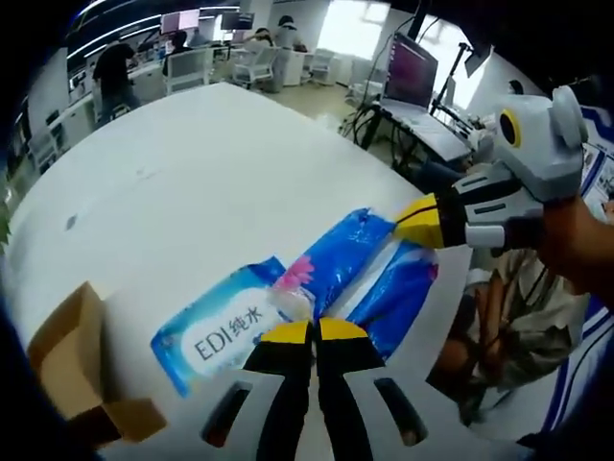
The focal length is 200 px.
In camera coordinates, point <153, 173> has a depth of 30.0 cm.
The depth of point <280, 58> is 243.2 cm.
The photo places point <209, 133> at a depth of 41.2 cm.
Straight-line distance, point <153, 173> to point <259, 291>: 33.8 cm.
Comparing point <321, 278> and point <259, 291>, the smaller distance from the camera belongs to point <321, 278>.
